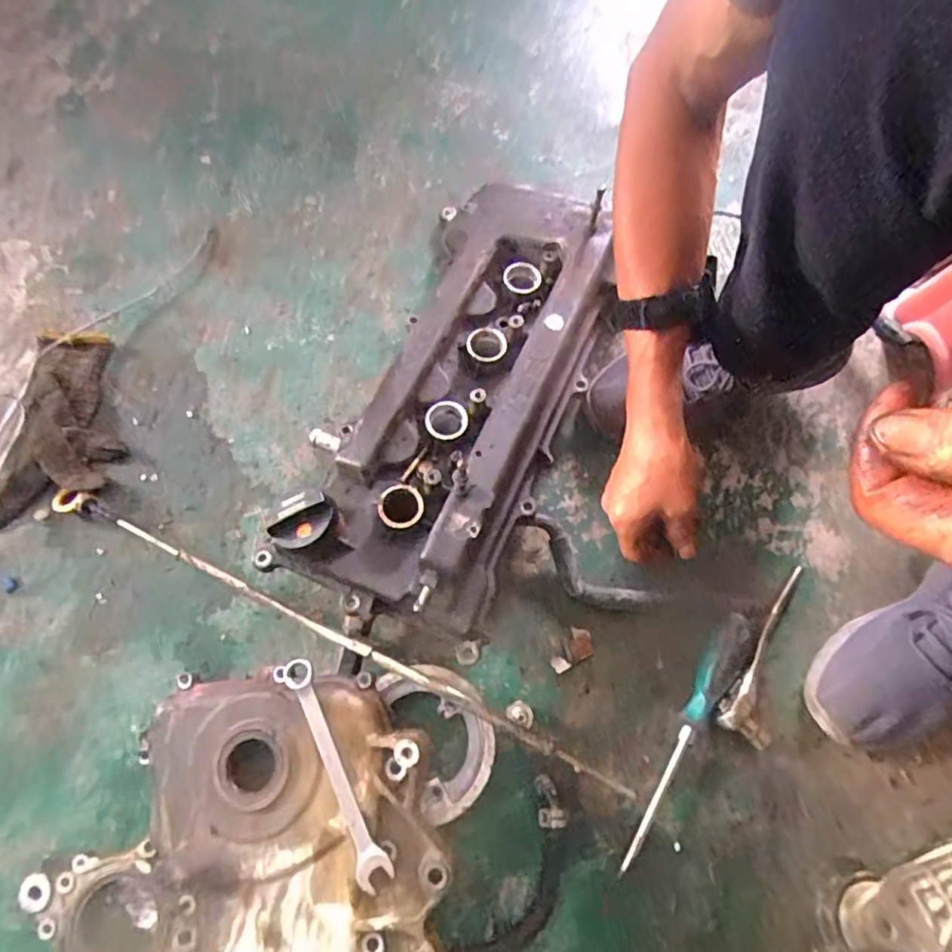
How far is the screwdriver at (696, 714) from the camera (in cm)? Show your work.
Edges: (745, 615), (621, 875)
Actual size parallel to the image plane ≈ 24.4 cm
Apparent size = sqrt((745 - 621)^2 + (875 - 615)^2) = 288 px
Focal length ≈ 590 px
Depth = focal length * actual size / apparent size = 590 * 24.4 / 288 = 50.0 cm
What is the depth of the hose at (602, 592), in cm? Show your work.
Edges: (528, 517), (659, 604)
Actual size parallel to the image plane ≈ 14.4 cm
Apparent size = sqrt((659 - 528)^2 + (604 - 517)^2) = 157 px
Depth = focal length * actual size / apparent size = 590 * 14.4 / 157 = 54.1 cm
